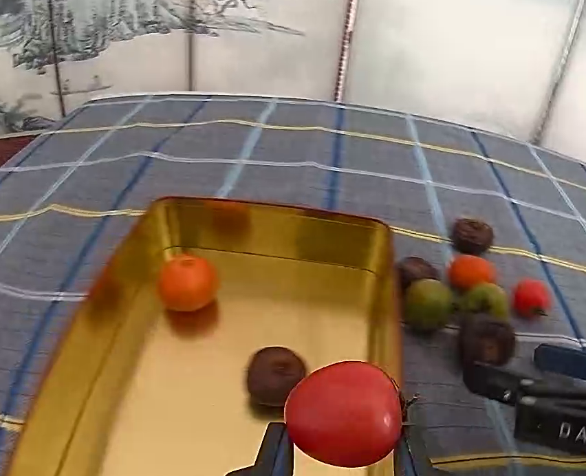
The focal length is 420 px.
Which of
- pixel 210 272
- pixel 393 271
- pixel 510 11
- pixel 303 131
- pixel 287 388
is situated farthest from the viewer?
pixel 510 11

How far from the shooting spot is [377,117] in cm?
61.9

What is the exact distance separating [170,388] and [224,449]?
52 mm

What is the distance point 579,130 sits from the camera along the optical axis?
2.795 ft

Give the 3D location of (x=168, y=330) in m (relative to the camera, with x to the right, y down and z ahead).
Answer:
(-0.084, 0.058, 0.268)

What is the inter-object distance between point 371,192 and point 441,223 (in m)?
0.078

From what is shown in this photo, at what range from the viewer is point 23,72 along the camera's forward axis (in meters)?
1.204

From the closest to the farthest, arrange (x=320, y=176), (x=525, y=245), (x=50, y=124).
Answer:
(x=525, y=245)
(x=320, y=176)
(x=50, y=124)

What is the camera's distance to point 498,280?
1.082ft

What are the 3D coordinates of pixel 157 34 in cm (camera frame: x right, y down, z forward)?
(-40.8, -62.2, 111.8)

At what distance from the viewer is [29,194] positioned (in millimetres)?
414

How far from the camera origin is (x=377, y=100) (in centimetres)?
96.1

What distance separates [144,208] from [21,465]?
272 millimetres

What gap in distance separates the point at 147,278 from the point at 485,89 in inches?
35.13

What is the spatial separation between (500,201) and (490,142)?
7.83 inches

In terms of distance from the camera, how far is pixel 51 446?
177 millimetres

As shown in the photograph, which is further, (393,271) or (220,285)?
(220,285)

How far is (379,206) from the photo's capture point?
1.332 feet

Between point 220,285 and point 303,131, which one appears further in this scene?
point 303,131

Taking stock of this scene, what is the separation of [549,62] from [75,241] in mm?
996

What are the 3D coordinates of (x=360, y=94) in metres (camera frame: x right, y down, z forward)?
(0.149, -0.346, 0.961)

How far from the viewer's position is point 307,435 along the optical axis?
0.102 meters

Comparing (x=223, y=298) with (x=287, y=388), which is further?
(x=223, y=298)
